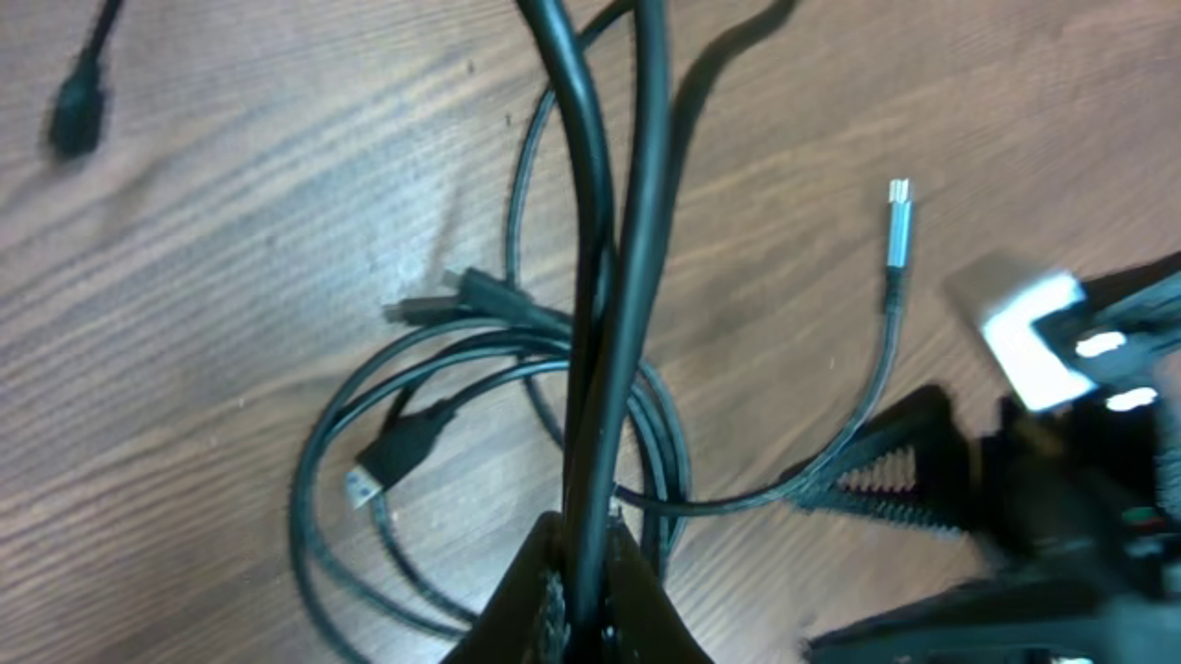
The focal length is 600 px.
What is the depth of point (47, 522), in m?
0.241
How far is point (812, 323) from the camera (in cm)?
39.6
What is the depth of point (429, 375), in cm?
30.0
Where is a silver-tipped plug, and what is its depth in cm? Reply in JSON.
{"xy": [899, 185], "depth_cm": 43.4}
